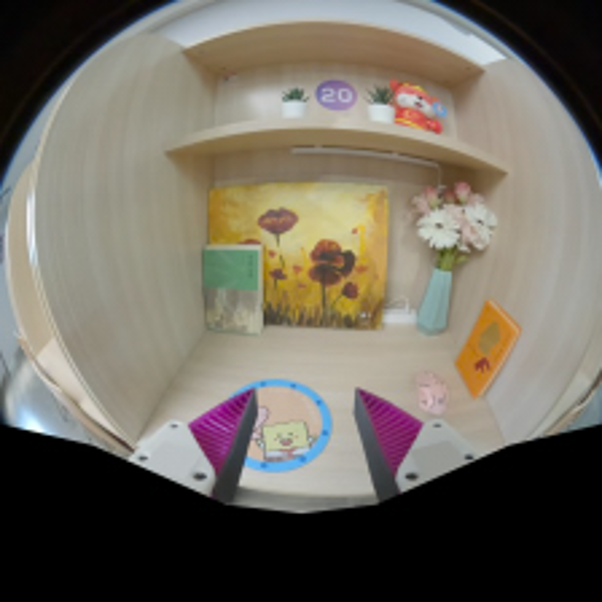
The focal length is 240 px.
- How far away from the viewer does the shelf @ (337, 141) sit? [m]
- ~0.434 m.
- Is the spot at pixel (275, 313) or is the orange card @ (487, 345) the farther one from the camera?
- The spot at pixel (275, 313).
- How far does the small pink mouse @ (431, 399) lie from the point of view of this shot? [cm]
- ~38.5 cm.
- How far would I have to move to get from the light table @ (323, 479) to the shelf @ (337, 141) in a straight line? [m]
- ~0.656 m.
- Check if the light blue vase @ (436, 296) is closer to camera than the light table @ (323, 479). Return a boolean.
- False
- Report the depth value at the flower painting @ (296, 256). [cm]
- ~61.3 cm.
